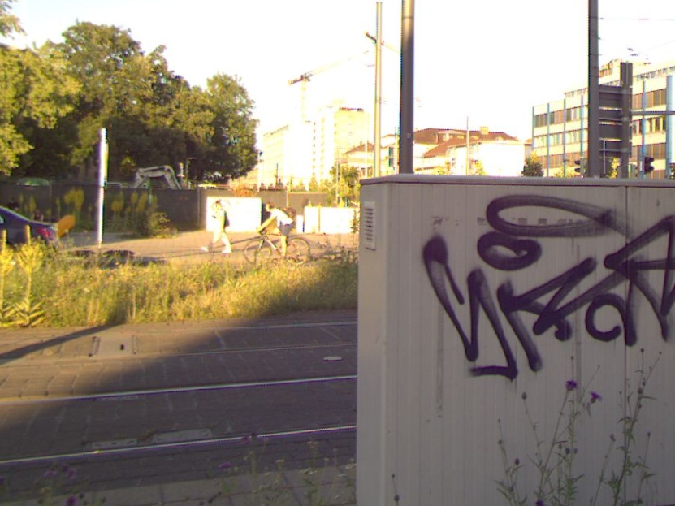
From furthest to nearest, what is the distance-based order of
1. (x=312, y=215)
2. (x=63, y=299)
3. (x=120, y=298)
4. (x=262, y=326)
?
(x=312, y=215)
(x=63, y=299)
(x=120, y=298)
(x=262, y=326)

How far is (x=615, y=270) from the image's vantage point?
2464 millimetres

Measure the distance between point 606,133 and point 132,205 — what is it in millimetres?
24950

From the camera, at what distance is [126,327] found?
9.69 metres

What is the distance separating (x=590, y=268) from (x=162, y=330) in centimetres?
747

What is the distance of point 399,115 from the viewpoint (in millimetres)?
13460

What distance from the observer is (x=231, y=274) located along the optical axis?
14936 millimetres

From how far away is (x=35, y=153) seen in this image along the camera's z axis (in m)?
77.8

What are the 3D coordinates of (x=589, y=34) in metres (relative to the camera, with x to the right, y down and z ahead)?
(9.10, -7.57, 27.48)

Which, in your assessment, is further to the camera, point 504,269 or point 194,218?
point 194,218

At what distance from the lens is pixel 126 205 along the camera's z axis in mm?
44597

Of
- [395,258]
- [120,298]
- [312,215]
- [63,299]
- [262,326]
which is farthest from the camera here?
[312,215]

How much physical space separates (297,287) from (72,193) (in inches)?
1357

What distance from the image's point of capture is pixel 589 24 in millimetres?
27523

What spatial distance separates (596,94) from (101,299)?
955 inches

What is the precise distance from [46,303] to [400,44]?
6.73 meters

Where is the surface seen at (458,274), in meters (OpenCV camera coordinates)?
(0.37, 0.06, 2.39)

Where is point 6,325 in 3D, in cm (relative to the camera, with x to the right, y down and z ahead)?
(-365, 75, 989)

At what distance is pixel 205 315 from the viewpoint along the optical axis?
10.5 metres

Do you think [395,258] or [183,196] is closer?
[395,258]

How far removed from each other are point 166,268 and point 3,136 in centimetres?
4670

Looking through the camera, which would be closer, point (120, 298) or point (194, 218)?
point (120, 298)

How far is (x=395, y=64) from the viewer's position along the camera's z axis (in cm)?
1350
